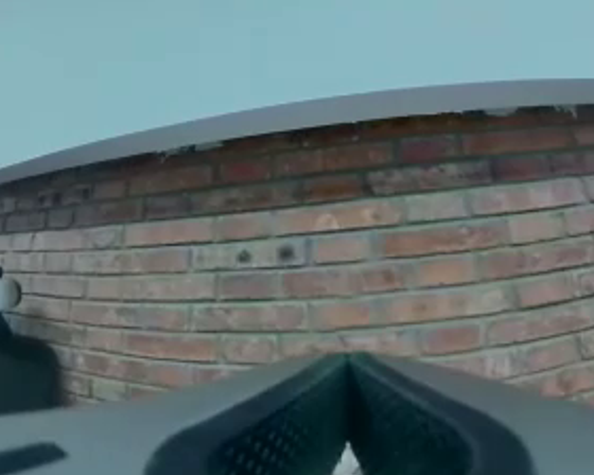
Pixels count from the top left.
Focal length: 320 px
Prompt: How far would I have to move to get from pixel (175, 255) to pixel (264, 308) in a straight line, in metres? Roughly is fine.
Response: 0.23 metres.

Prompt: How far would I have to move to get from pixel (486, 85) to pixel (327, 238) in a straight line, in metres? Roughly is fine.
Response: 0.39 metres.

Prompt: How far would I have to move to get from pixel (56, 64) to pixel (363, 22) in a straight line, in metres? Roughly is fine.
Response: 0.78 metres.

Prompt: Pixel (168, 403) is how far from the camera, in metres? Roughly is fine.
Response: 0.08 metres.

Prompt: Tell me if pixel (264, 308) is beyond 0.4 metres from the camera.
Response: Yes.

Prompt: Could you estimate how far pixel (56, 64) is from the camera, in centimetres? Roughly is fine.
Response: 67 centimetres.

